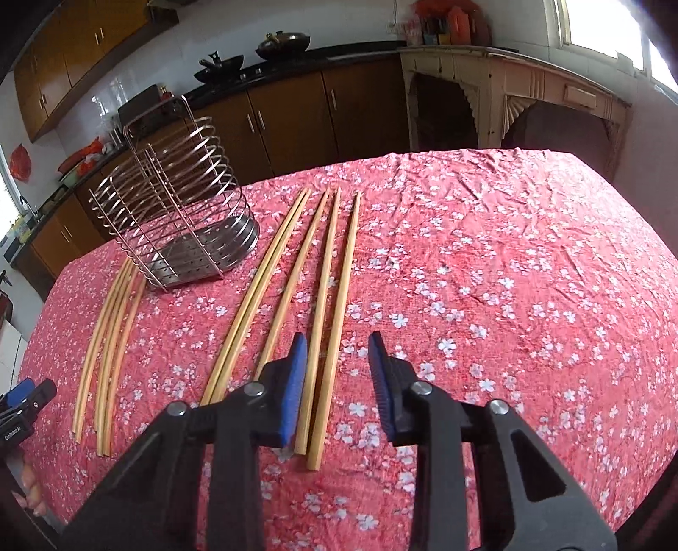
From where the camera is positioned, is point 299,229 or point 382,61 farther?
point 382,61

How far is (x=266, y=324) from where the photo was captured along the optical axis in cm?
19.0

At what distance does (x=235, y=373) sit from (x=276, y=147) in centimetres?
135.5

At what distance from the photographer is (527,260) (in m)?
0.185

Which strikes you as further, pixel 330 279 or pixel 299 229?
pixel 299 229

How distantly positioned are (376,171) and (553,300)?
10.20 inches

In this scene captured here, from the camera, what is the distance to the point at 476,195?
25.7 centimetres

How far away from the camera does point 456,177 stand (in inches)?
11.37

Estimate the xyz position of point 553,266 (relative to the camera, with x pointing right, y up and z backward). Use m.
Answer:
(0.193, 0.009, -0.174)

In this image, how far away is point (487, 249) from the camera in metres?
0.203

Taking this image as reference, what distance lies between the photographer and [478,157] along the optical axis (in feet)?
1.066

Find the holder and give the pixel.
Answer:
[177, 216]

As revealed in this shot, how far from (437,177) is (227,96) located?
124.6cm

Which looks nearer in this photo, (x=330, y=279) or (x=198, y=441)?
(x=198, y=441)

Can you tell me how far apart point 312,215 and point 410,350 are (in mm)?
176

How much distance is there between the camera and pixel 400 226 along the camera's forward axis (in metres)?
0.238

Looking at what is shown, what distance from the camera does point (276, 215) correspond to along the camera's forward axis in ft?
0.921

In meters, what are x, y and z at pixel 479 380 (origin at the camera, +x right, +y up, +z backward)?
(0.086, -0.064, -0.134)
